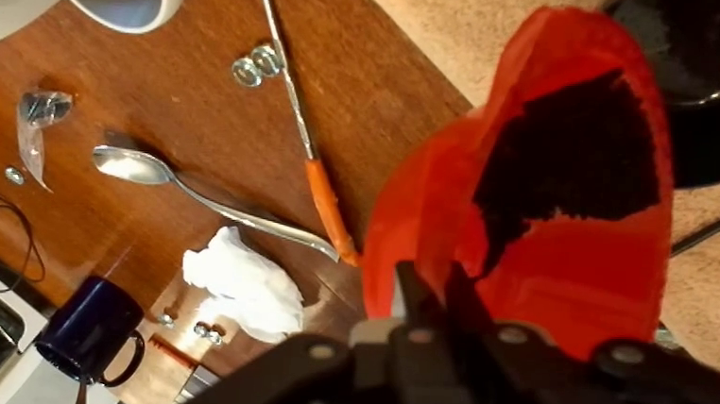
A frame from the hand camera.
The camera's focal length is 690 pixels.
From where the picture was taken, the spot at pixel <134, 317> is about 79 cm away.
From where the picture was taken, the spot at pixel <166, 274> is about 69 cm away.
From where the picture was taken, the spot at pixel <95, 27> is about 46 cm away.
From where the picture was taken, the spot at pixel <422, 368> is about 11 cm away.
